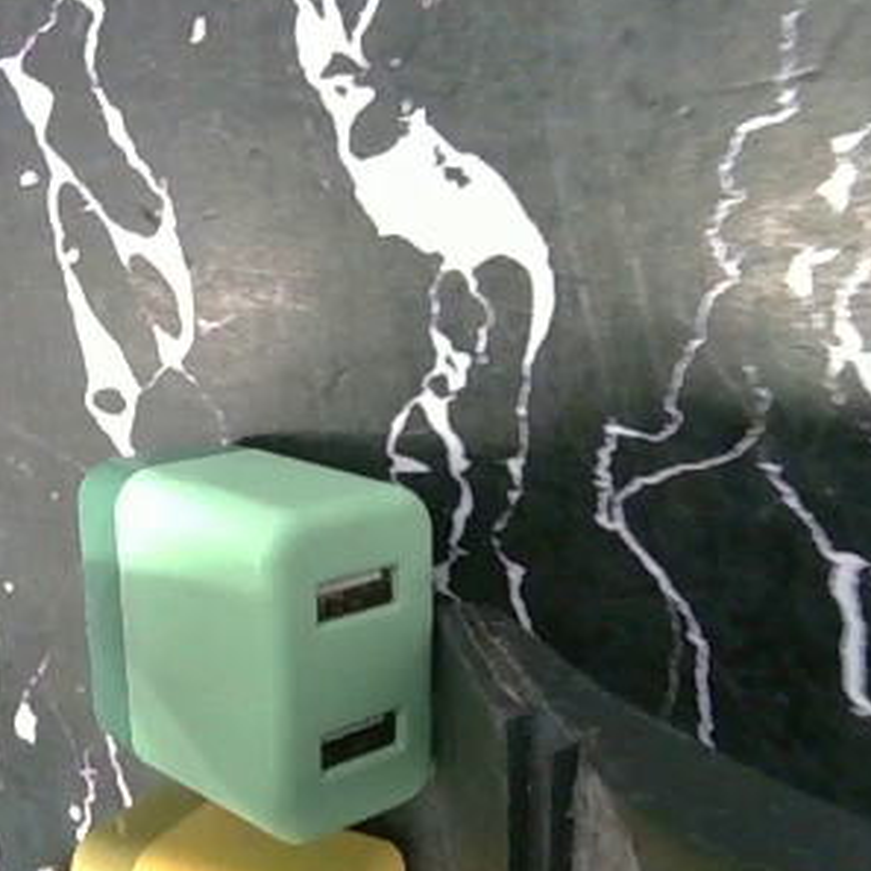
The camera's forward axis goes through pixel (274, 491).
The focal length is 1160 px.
so where's the teal socket relative to the camera? x, y, z please, in metres, axes x right, y down, z forward.
(-0.002, 0.010, 0.128)
